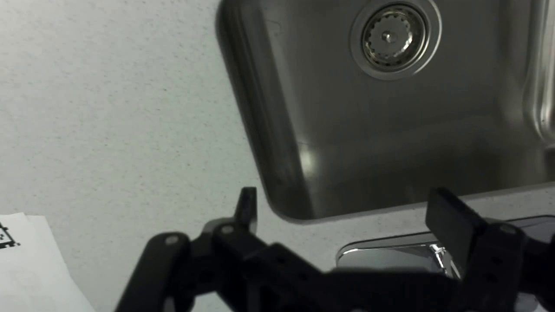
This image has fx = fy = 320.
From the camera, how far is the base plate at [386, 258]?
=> About 38.1 centimetres
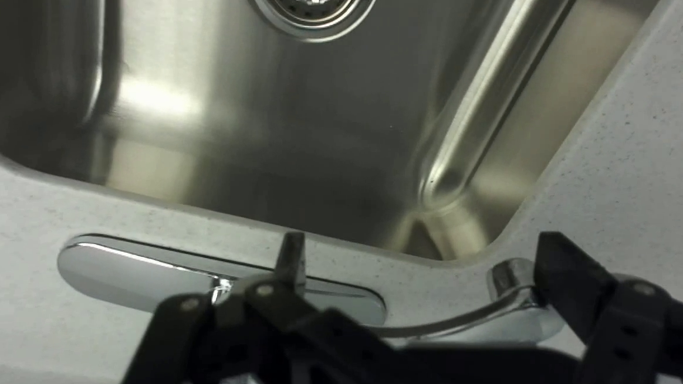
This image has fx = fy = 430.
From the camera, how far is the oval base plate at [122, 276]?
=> About 32.1 centimetres
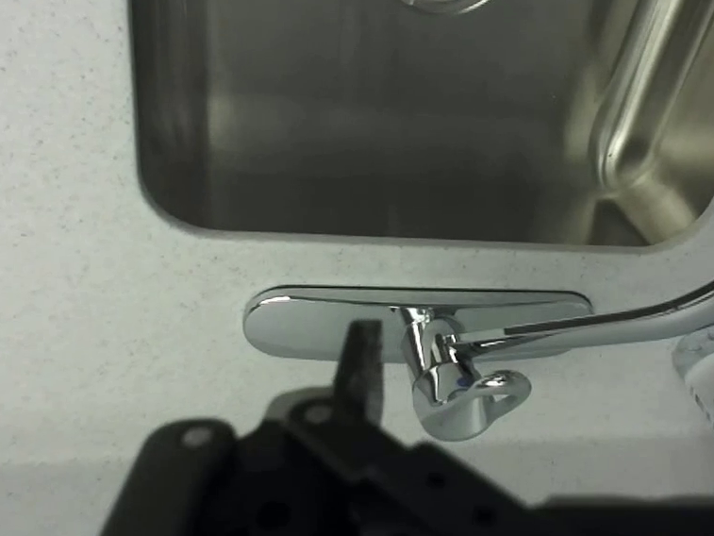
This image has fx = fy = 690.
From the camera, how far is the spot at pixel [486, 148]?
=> About 58.4 centimetres
